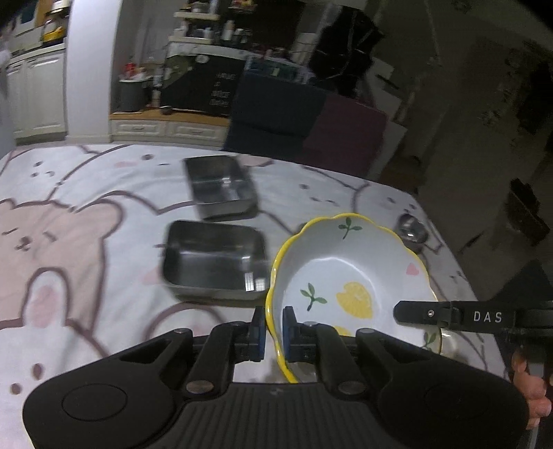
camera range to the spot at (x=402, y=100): 1.841 m
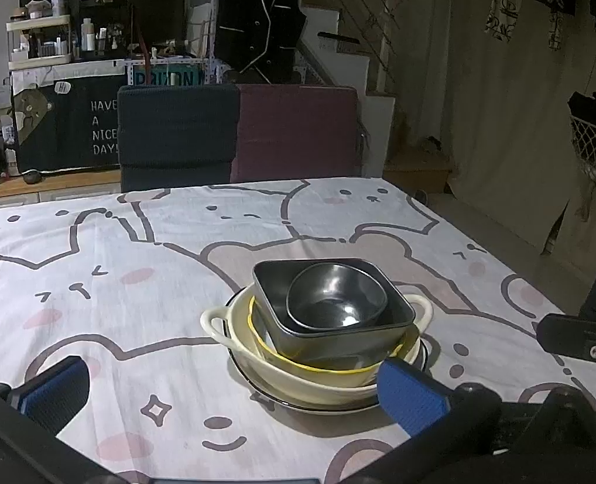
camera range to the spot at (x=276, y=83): 2.225 m
